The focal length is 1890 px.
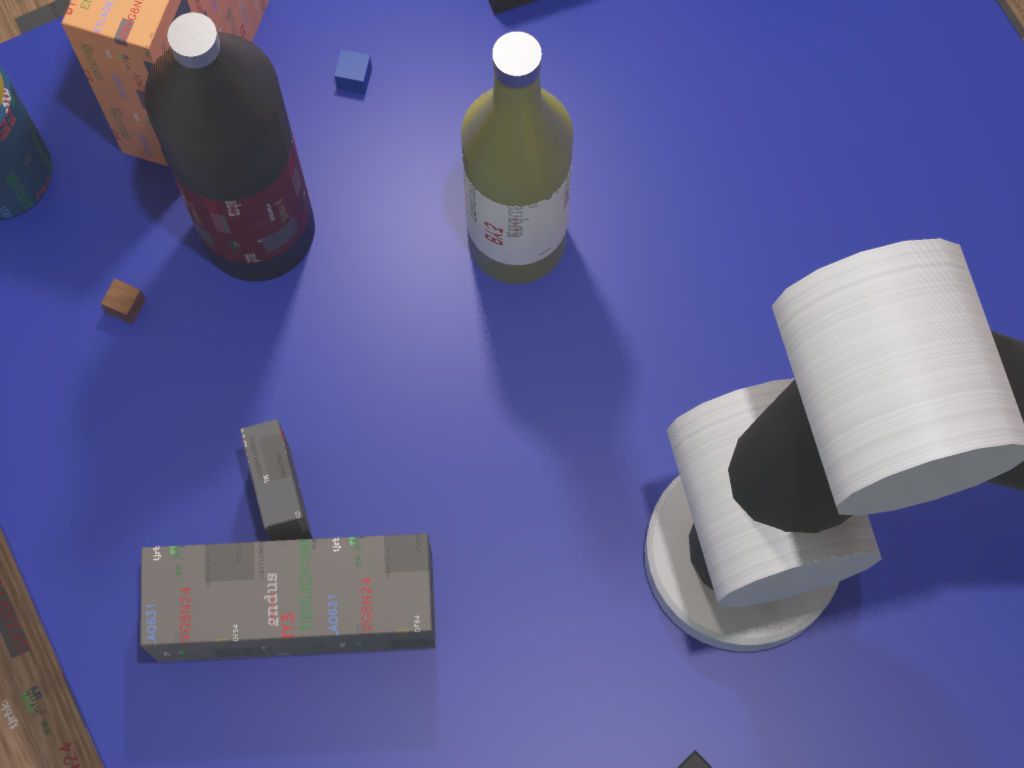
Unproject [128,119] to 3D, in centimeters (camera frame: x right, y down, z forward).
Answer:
(-28.5, -19.7, 140.8)

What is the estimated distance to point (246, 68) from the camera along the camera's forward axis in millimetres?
1208

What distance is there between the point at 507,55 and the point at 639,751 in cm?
50.0

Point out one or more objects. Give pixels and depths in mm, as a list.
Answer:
- cube (123, 301): 1418 mm
- bottle (517, 168): 1256 mm

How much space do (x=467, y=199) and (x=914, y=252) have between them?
0.444m

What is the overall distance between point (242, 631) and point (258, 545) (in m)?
0.061

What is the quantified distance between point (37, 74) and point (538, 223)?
0.446 metres

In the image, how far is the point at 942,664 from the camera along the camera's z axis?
1.356 meters

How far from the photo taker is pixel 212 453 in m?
1.405

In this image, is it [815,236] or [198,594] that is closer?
[198,594]

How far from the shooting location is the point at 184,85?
119.0cm

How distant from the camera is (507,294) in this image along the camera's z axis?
1.443 m

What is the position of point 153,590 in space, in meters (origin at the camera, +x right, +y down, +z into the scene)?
(-0.247, 0.142, 1.303)

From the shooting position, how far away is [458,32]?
151.1cm

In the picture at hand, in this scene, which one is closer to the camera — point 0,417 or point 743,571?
point 743,571

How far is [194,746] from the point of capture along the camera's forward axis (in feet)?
4.395

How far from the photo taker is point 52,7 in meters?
2.246
